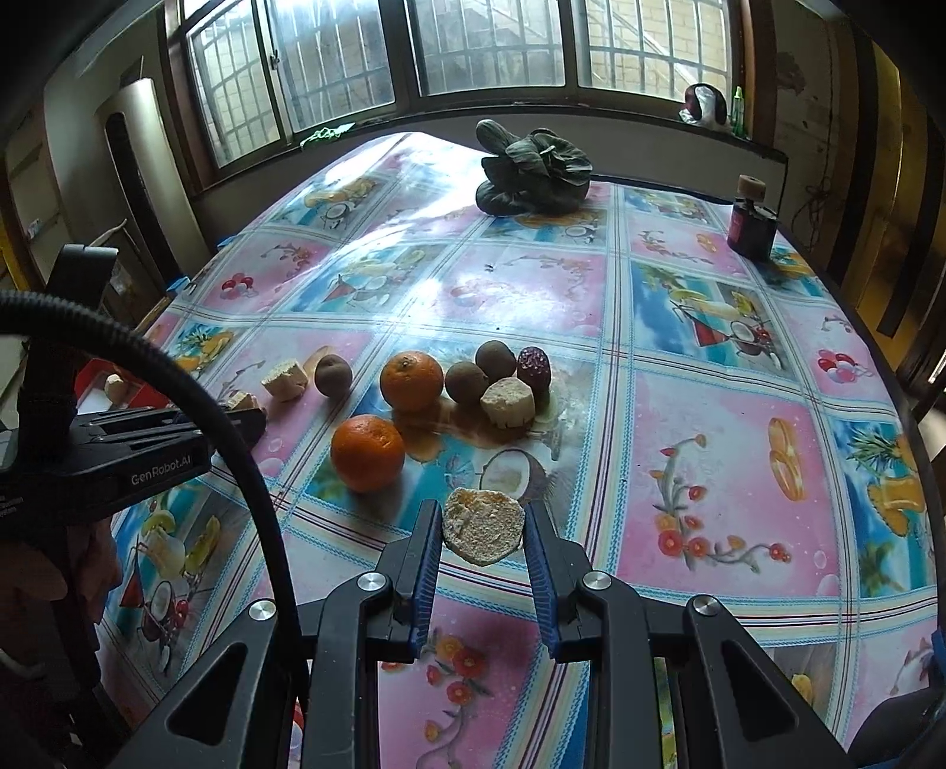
Viewing this photo on a small screen that starts at the top and scrolls down, which of the brown round fruit seen at (465, 380) or the rounder pale chunk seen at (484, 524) comes into view first?
A: the brown round fruit
B: the rounder pale chunk
A

If you pan a magnifier downward starting at the photo's top edge, which of the rounder pale chunk or the brown round fruit seen at (465, 380) does it pass over first?
A: the brown round fruit
B: the rounder pale chunk
A

